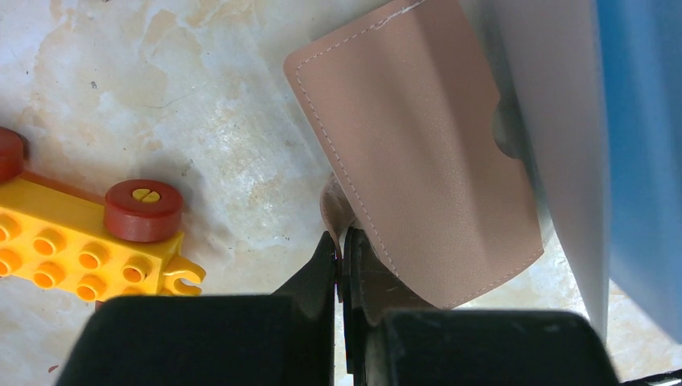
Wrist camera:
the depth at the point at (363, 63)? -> 118 mm
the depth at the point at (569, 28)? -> 113 mm
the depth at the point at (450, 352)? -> 32 mm
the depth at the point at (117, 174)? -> 146 mm
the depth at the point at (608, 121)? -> 126 mm
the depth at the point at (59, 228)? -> 125 mm
